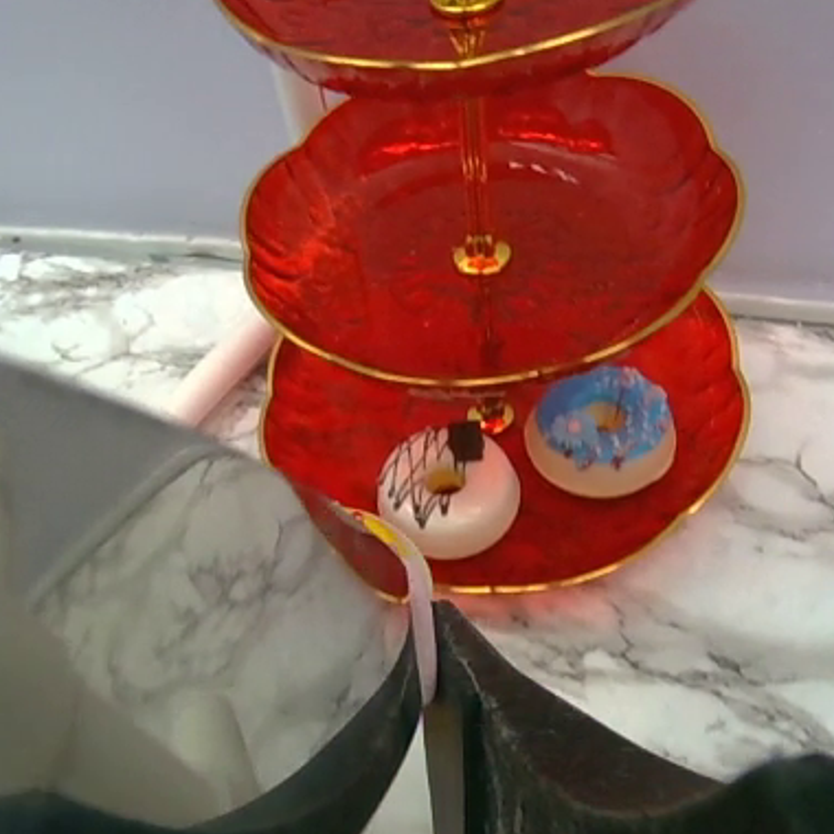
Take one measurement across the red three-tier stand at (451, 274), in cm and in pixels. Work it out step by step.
True span ≈ 17.6 cm
Edges: (253, 296), (726, 245)
Span in the image = √((726 − 253)² + (296 − 245)²) = 476 px
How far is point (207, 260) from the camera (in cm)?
58.6
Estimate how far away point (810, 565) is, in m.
0.384
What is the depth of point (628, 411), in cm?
40.3
